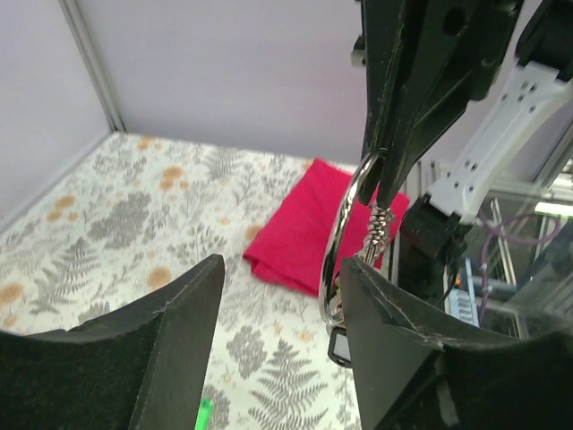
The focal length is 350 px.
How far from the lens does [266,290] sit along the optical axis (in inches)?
21.90

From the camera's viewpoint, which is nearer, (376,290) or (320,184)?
(376,290)

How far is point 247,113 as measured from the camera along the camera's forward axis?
81.6 centimetres

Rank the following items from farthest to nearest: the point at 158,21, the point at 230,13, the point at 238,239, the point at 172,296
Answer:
the point at 158,21
the point at 230,13
the point at 238,239
the point at 172,296

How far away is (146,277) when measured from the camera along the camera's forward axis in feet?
1.885

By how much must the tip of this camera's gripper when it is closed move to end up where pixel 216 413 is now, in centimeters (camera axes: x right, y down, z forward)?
(-8.7, 22.3, 28.2)

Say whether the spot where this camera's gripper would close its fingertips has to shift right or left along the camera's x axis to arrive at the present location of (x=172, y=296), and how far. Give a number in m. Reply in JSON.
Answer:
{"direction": "left", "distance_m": 0.028}

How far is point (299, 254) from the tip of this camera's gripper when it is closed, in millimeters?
435

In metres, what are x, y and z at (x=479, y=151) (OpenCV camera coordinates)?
(0.238, -0.085, 0.432)

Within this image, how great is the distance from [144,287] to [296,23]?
551 mm

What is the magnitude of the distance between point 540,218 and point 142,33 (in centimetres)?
90.9

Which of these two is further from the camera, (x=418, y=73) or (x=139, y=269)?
(x=139, y=269)

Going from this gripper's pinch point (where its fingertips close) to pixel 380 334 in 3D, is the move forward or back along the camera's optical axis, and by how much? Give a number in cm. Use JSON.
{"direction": "back", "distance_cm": 6.1}

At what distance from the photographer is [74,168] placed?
0.783 metres

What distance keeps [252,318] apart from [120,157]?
1.755ft

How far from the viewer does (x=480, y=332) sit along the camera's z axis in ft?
0.229

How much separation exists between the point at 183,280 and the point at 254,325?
42.8cm

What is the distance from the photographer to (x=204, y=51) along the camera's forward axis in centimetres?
73.8

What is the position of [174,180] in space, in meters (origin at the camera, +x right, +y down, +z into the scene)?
(-0.247, -0.084, 0.751)

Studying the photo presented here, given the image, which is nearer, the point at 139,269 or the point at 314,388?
the point at 314,388

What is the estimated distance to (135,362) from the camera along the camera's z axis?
6.4cm

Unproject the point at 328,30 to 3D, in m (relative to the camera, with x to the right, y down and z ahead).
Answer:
(0.074, -0.357, 0.652)

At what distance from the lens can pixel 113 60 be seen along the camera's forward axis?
80.4cm

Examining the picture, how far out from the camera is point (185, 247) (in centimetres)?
62.0

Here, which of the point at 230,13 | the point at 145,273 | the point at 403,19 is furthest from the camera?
the point at 230,13

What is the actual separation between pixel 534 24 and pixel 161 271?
0.607m

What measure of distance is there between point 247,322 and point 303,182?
1.035 feet
